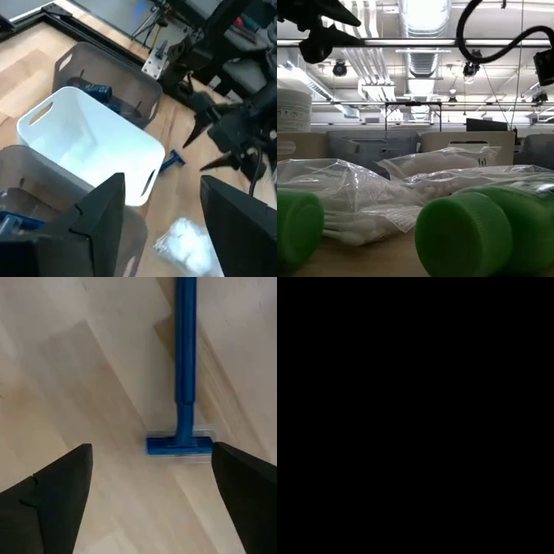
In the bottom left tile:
The blue razor at (184, 369): lateral and vertical shift needed to align the TCP? (in cm) No need to be exact.
Answer: It needs 2 cm to the right and 3 cm up.
how far do the fingers have to go forward to get to the blue razor at (184, 369)
(in cm) No need to be exact.
Answer: Still 3 cm.
